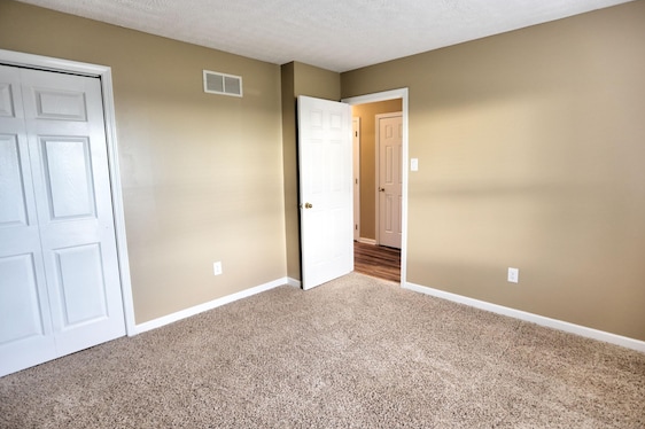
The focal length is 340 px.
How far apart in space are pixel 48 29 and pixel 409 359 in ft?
10.9

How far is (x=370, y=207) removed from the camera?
18.9ft

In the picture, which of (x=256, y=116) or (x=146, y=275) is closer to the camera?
(x=146, y=275)

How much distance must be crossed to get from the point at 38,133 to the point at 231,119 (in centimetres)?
146

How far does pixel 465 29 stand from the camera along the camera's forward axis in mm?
2680

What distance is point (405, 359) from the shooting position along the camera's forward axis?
239cm

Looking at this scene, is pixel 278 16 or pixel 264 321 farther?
pixel 264 321

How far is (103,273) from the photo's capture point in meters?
2.69

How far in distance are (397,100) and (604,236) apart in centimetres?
337

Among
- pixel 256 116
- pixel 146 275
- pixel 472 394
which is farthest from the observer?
pixel 256 116

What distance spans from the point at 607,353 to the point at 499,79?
7.30 ft

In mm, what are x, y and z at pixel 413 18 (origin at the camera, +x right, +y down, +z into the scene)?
(675, -1445, 2470)

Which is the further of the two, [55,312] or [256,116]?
[256,116]

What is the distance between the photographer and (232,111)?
10.8 feet

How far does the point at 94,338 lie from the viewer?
2.69 m

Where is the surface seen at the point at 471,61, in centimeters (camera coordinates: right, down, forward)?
(132, -136, 297)

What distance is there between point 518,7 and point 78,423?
3731mm

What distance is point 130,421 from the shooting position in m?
1.90

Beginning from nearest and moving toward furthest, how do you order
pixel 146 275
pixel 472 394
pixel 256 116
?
pixel 472 394
pixel 146 275
pixel 256 116

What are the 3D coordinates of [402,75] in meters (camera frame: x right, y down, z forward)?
(0.82, -1.43, 3.45)

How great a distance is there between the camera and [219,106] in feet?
10.5

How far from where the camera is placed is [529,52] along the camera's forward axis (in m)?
2.65

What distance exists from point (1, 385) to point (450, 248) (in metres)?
3.54
